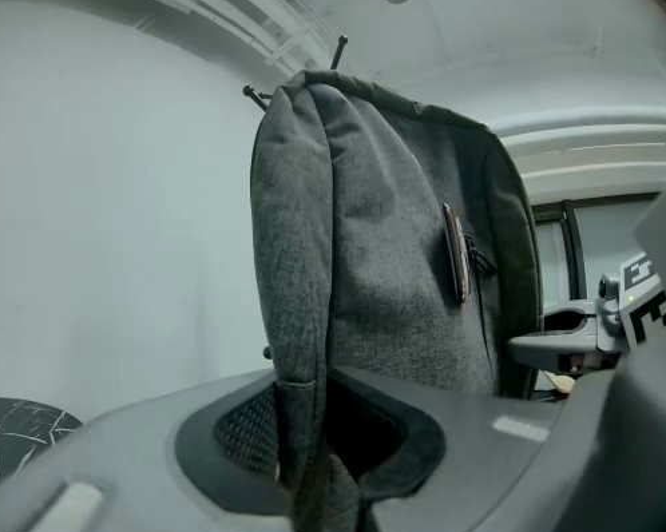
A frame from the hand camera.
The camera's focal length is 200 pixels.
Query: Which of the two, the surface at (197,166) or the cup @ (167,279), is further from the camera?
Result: No cup in view, so I can't say.
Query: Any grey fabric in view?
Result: Yes.
